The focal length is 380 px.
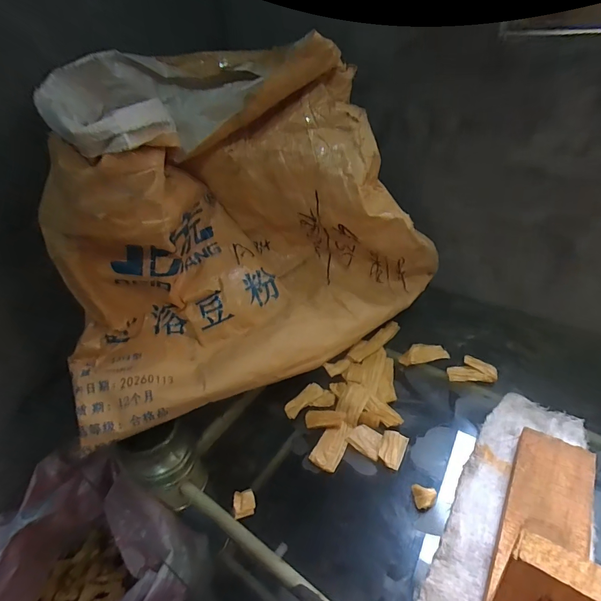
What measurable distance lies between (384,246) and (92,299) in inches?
13.49

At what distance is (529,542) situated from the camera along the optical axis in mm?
213

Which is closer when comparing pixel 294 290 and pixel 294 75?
pixel 294 75

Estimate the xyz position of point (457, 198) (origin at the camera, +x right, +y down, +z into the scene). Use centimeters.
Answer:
(21.0, -13.6, 50.2)

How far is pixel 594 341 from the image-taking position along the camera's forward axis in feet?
1.512

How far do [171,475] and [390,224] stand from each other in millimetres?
402

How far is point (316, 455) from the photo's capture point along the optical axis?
0.386 m

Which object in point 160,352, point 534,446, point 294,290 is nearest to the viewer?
point 534,446

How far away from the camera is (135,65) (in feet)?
1.515

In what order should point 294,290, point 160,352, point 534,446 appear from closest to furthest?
point 534,446 < point 160,352 < point 294,290

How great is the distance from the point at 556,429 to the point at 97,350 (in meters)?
0.504

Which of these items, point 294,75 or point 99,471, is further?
point 99,471

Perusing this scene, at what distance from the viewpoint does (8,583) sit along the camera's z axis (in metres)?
0.458

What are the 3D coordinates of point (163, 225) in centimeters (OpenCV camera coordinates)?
(-13.7, -7.5, 37.7)

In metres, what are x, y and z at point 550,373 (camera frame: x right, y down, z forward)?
(0.302, 0.088, 0.455)

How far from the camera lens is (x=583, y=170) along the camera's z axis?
0.415 metres

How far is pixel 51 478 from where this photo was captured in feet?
1.690

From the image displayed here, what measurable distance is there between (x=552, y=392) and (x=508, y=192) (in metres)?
0.243

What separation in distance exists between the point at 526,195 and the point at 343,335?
0.279m

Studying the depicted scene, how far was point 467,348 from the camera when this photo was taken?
493 millimetres

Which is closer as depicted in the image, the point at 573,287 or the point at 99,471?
the point at 573,287

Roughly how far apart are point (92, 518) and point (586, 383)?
0.690 metres

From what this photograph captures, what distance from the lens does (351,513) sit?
2.398 ft
